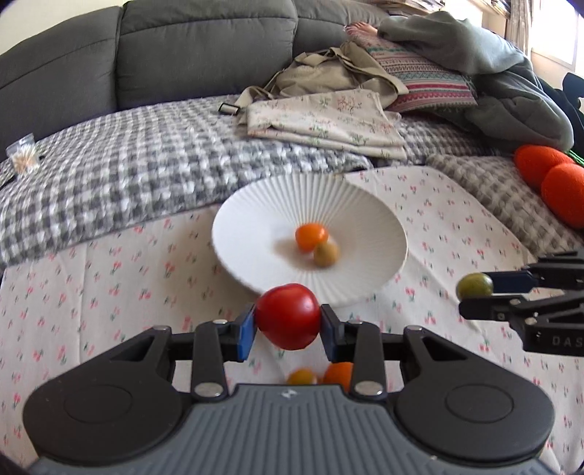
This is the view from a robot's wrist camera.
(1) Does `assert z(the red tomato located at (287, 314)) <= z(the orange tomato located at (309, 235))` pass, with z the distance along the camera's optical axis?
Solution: yes
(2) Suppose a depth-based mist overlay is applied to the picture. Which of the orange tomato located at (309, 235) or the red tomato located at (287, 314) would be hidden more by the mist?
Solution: the orange tomato
